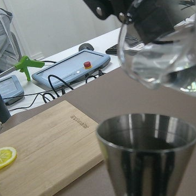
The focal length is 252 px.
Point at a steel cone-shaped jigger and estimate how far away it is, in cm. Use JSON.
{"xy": [146, 157], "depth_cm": 9.6}
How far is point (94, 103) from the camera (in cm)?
62.7
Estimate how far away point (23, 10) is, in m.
2.402
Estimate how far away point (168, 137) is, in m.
0.133
